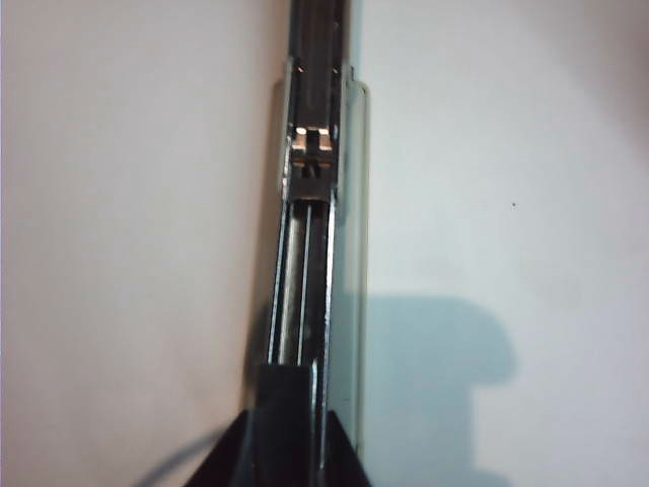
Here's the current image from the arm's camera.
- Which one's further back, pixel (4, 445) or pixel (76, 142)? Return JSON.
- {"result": "pixel (76, 142)"}
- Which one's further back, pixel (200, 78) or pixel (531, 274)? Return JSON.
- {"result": "pixel (200, 78)"}
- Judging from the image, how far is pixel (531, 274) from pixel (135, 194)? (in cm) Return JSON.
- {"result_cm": 14.4}
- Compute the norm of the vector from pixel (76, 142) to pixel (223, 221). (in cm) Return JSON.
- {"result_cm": 6.8}
